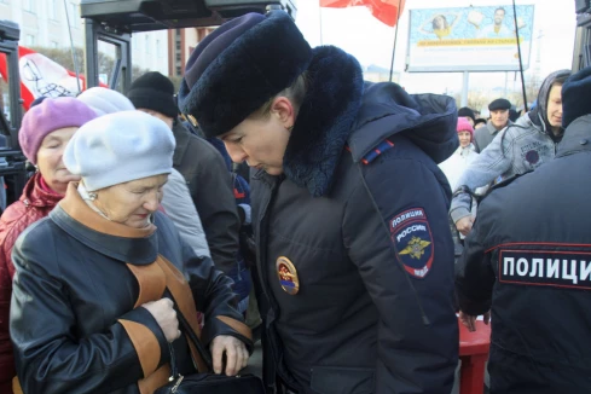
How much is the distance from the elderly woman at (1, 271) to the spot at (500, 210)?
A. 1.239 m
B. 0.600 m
A. 1.239 m
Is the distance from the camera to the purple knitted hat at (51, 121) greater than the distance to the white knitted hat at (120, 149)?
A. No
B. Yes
B. Yes
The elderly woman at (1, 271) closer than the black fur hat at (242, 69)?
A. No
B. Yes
A. No
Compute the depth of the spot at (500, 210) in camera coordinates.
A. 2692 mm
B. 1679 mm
B. 1679 mm
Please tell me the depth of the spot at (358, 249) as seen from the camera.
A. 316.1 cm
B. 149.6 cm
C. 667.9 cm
B. 149.6 cm
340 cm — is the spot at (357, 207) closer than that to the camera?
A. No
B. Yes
B. Yes
